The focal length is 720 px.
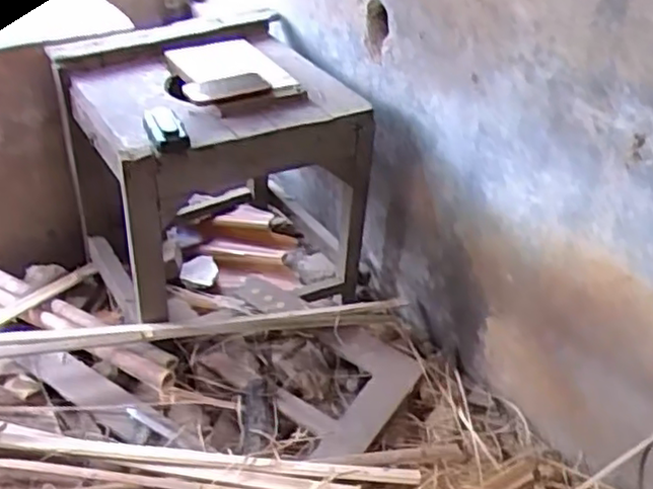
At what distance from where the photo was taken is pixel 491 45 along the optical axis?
1050mm

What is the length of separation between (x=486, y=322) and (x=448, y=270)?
122 millimetres

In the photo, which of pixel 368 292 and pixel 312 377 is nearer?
pixel 312 377

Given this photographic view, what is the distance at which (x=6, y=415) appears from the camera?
1183 mm

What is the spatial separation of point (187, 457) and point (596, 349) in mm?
622

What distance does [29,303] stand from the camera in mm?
1361

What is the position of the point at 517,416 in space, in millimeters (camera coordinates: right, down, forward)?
(321, 289, 1214)

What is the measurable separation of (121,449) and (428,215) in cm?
64.7

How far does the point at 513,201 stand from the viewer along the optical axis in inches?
42.67

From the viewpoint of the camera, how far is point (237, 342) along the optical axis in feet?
4.317

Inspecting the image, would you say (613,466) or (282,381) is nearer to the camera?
(613,466)

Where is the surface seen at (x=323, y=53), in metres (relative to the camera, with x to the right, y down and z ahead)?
(-0.005, -0.381, 1.440)

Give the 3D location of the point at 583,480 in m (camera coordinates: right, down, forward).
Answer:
(0.377, 0.347, 1.063)

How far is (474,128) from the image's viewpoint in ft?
3.556

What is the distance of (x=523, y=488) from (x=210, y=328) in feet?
1.904

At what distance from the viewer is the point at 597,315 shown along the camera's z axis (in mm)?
1004

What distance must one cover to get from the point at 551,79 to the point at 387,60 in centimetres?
35.5

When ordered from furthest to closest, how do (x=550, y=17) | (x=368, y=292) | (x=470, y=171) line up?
(x=368, y=292) → (x=470, y=171) → (x=550, y=17)

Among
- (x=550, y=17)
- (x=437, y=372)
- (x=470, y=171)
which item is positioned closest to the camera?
(x=550, y=17)

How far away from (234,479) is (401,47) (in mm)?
735

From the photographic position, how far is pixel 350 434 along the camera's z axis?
1.122 meters

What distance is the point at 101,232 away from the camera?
4.870ft

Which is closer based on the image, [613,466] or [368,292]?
[613,466]
